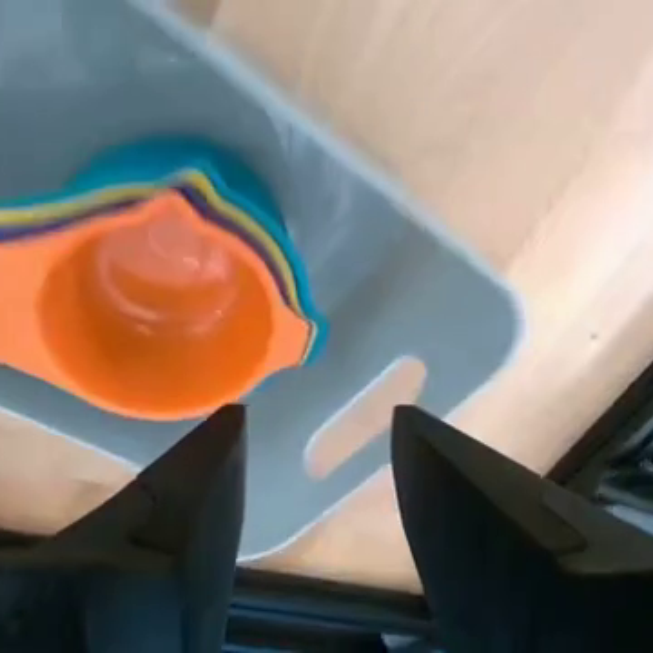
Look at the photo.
Along the tool axis, the orange cup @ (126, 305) sits beyond the tool tip by 7.4 cm.
Compared with the fingertips, the orange cup sits off to the side by 5.3 cm to the left.
